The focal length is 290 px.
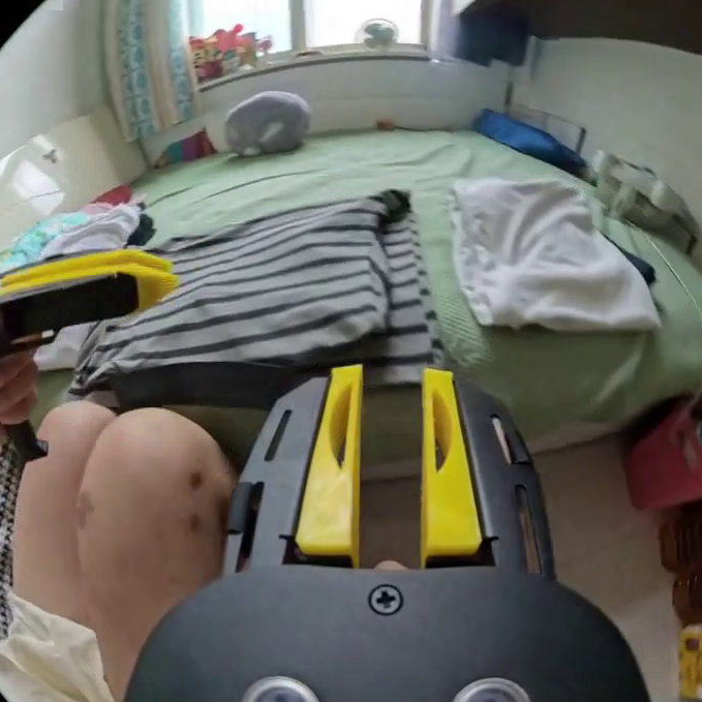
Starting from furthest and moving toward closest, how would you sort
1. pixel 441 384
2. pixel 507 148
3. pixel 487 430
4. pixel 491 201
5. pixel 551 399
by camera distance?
pixel 507 148 → pixel 491 201 → pixel 551 399 → pixel 441 384 → pixel 487 430

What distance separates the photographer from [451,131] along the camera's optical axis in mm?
1153

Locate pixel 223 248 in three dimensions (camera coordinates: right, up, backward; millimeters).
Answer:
(-218, 174, -458)

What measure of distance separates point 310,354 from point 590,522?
0.772 meters

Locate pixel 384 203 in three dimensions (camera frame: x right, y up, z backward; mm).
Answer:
(45, 231, -420)

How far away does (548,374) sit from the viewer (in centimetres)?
26.6

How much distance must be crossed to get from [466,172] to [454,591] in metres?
0.832

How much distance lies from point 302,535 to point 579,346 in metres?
0.344

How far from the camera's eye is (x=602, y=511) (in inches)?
18.51

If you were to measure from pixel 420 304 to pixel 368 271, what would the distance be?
7.0 centimetres

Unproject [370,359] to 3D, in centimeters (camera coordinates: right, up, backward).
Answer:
(1.9, -0.8, -27.7)

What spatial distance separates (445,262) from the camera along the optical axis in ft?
1.196

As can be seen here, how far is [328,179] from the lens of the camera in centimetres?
66.1

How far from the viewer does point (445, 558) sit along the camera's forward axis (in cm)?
5.3

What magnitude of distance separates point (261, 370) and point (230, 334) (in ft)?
0.224

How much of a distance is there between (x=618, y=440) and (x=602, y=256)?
2.080 feet

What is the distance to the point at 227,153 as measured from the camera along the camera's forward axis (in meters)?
1.291

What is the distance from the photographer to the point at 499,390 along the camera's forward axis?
0.274 metres

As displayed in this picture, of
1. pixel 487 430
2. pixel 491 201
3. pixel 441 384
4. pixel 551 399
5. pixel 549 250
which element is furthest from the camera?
pixel 491 201

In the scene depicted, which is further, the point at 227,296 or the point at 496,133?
the point at 496,133

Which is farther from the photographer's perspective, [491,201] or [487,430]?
[491,201]

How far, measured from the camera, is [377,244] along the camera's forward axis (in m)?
0.373

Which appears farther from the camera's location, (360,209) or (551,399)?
(360,209)
